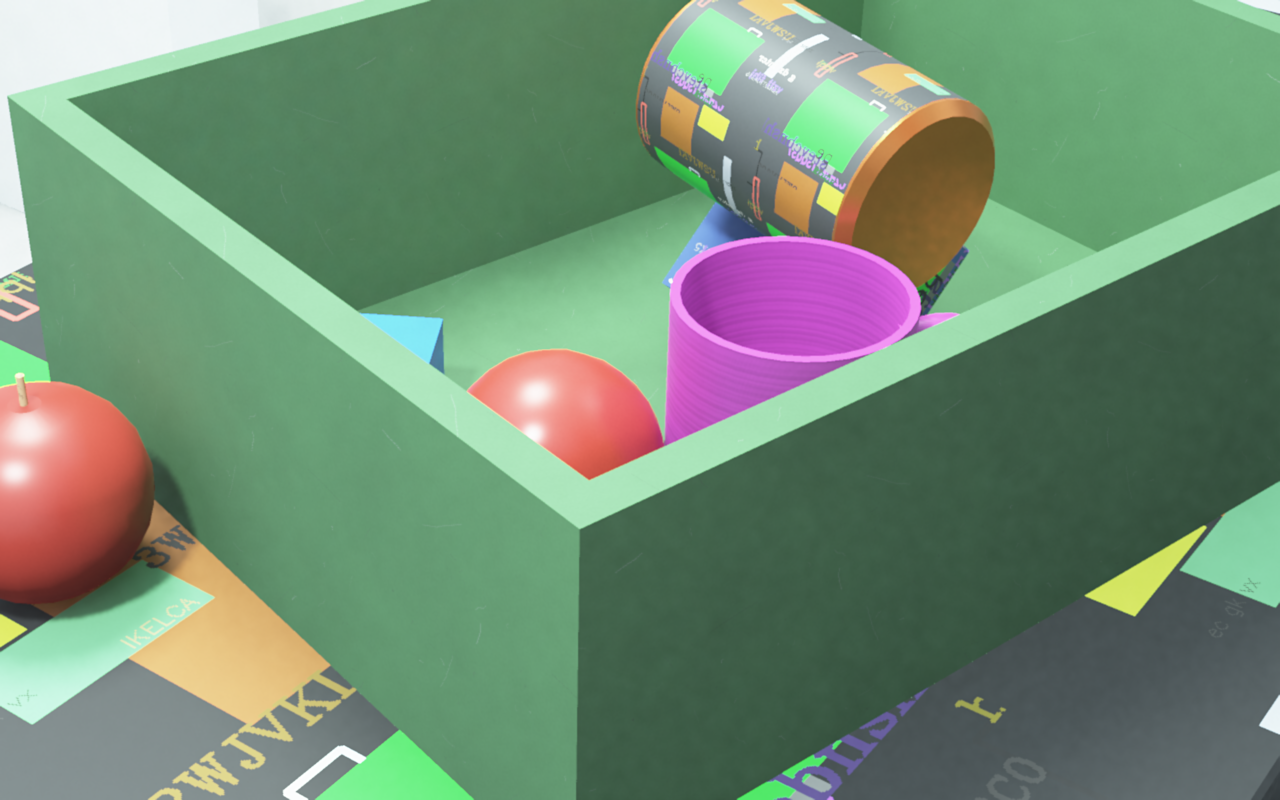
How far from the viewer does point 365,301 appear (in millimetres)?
795

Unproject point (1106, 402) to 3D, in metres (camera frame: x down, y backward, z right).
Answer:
(0.001, -0.617, 0.139)

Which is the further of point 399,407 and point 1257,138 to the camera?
point 1257,138

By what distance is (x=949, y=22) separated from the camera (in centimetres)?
87.1

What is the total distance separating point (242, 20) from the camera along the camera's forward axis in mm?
1941

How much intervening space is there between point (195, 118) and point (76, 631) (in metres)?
0.184

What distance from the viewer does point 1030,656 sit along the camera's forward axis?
63.6cm

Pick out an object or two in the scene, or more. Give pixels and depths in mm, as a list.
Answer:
- can [815, 133]: 669 mm

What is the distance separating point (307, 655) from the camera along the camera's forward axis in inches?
24.69

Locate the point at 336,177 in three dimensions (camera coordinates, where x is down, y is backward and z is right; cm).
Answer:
(-8.2, -75.9, -11.1)

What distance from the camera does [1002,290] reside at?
0.821m

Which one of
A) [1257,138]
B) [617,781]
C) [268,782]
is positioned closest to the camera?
[617,781]

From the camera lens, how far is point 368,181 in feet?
2.526

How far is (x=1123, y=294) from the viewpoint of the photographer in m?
0.596

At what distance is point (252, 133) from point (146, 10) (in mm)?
1217

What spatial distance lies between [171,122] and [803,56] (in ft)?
0.704

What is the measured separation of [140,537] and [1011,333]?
27.2 cm

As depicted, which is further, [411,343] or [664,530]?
[411,343]
